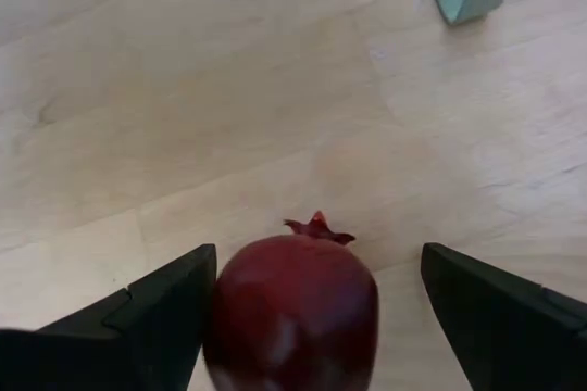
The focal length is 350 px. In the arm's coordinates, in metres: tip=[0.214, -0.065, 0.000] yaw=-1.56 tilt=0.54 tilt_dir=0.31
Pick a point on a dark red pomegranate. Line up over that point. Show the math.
Dark red pomegranate: at (290, 342)
Where the gripper would land: (318, 257)
Error right in the image ≈ -0.004 m
Error up in the image ≈ -0.019 m
Image right, in the arm's axes = (cos(yaw), sin(yaw)) = (cos(-1.56), sin(-1.56)) = (0.011, -1.000)
Image up, in the arm's axes = (-sin(yaw), cos(yaw)) = (1.000, 0.011)
Move = error right * image right + error up * image up = -0.004 * (0.011, -1.000) + (-0.019) * (1.000, 0.011) = (-0.019, 0.004) m
Target = tip + move = (0.214, -0.065) + (-0.019, 0.004) = (0.195, -0.061) m
Distance to move = sqrt((-0.019)^2 + 0.004^2) = 0.019 m
Lined up already (within 0.02 m)? 0.019 < 0.02, so yes
